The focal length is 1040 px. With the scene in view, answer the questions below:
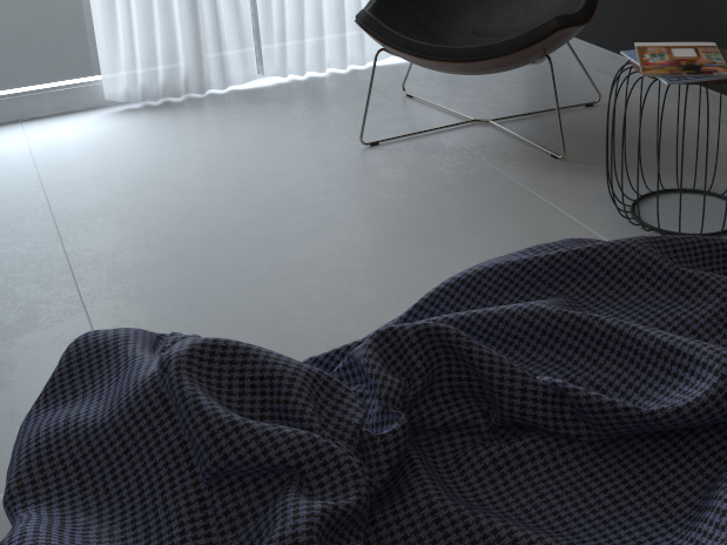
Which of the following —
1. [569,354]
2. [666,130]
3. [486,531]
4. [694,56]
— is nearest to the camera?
[486,531]

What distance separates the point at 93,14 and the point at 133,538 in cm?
310

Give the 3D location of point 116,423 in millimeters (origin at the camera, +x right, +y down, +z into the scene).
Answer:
(-252, 151, 1111)

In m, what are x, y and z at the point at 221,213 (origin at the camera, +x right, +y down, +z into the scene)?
(-0.41, -0.17, 3.05)

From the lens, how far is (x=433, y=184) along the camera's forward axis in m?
3.13

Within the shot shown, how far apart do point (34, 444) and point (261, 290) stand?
147 cm

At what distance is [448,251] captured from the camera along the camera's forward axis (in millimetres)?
2732

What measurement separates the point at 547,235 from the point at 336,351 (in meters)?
1.62

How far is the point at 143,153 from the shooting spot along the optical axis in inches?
139

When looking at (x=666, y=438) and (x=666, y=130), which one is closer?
(x=666, y=438)

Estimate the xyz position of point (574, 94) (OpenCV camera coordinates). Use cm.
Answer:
(79, -66, 381)

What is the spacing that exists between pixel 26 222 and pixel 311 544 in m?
2.38

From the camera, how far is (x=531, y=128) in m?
3.52

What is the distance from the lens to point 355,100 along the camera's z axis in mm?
3907

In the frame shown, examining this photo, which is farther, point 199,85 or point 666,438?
point 199,85

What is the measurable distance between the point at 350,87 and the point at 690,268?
287 cm

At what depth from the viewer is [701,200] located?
2913mm

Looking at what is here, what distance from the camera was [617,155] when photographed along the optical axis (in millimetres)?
3250

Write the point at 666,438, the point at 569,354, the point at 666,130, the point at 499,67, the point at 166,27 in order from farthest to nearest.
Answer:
the point at 166,27, the point at 666,130, the point at 499,67, the point at 569,354, the point at 666,438

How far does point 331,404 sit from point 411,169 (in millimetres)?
2216

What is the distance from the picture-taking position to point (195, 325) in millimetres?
2485

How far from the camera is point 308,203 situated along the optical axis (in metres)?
3.07
